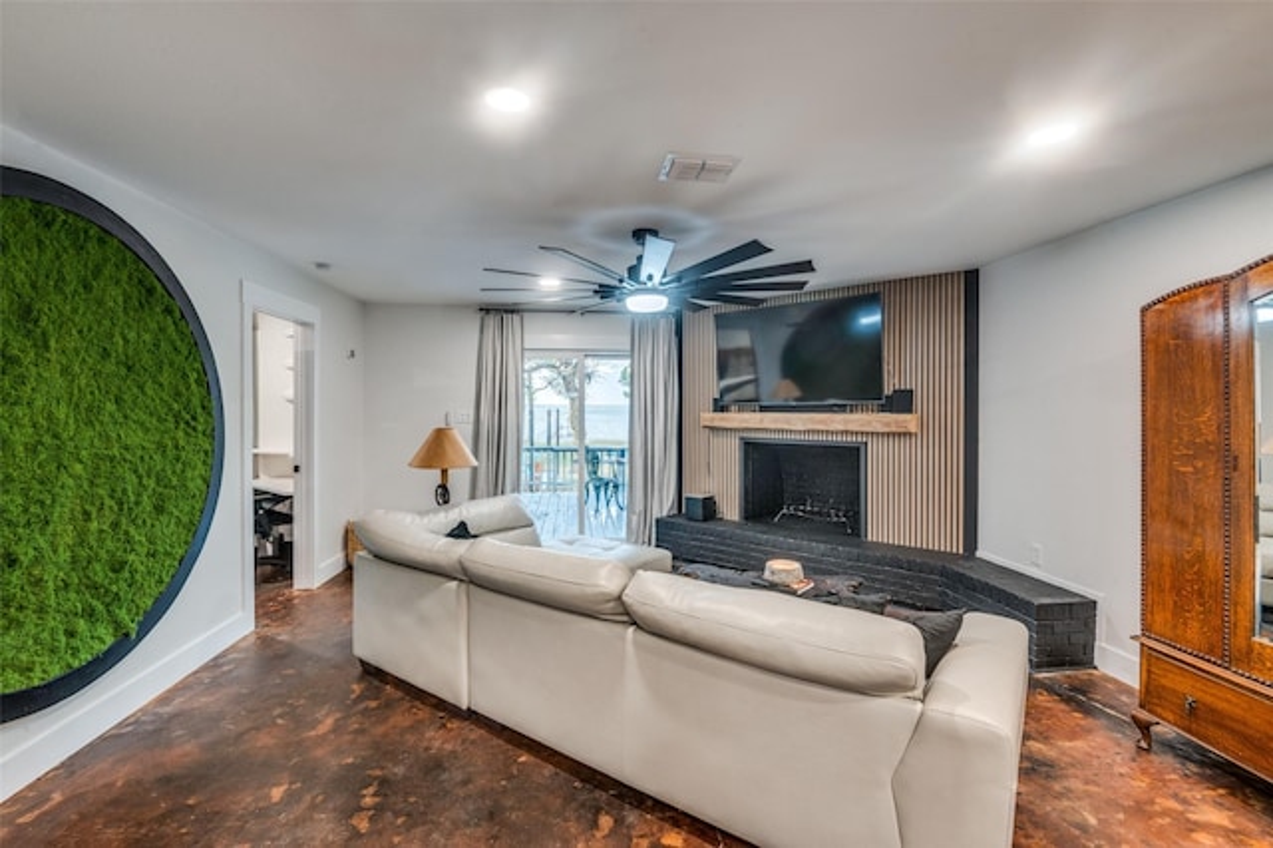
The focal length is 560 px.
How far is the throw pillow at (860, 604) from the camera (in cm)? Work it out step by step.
Endpoints: (840, 596), (887, 607)
Physical size ≈ 17.0 cm
Size in the image = √((887 − 840)² + (607 − 596)²) = 48 px
Depth = focal length × physical size / size in the image = 560 × 17.0 / 48 = 198.3 cm
